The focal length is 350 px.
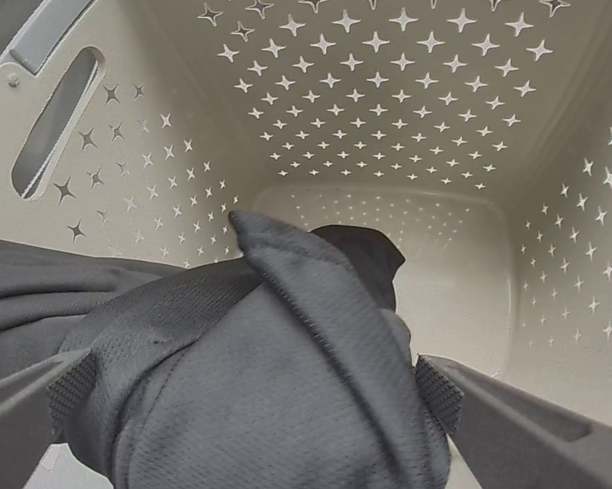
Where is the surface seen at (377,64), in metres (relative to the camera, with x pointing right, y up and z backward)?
(0.061, 0.140, -0.254)

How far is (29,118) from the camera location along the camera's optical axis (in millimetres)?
153

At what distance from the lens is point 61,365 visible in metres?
0.084

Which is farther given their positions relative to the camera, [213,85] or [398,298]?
[398,298]

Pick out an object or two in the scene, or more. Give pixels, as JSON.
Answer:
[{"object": "dark garment", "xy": [272, 474]}]

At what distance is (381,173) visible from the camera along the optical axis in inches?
16.46

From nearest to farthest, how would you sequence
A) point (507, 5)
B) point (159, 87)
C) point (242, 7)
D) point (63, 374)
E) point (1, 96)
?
point (63, 374), point (1, 96), point (507, 5), point (242, 7), point (159, 87)

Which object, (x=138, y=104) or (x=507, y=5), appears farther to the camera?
(x=138, y=104)

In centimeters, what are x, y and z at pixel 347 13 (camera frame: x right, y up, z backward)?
(3.4, 15.9, -21.1)

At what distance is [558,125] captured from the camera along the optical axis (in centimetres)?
24.9

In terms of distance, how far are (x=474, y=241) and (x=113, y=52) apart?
41.5 cm

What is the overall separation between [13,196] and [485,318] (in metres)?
0.439

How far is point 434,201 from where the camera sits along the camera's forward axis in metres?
0.424

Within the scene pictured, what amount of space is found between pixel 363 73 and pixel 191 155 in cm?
17.6

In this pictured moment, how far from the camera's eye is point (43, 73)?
15.5 centimetres

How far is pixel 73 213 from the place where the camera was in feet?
0.648

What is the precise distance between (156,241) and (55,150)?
127 mm

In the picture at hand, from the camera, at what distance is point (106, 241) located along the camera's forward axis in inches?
9.05
